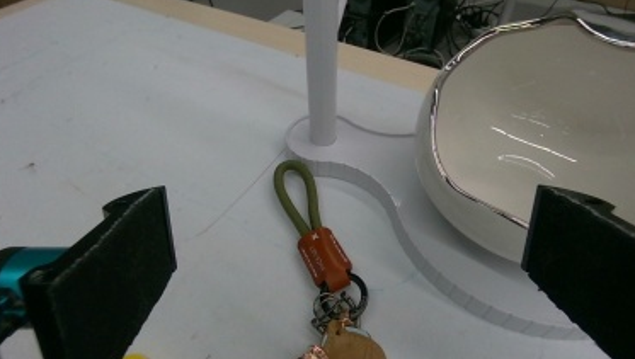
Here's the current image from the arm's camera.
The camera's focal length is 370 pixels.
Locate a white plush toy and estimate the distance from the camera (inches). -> Can't see any white plush toy
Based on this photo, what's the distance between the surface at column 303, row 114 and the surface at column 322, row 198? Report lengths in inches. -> 3.7 in
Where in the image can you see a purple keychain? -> No purple keychain in this image
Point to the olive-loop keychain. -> column 317, row 244
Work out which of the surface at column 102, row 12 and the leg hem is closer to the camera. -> Not in the image
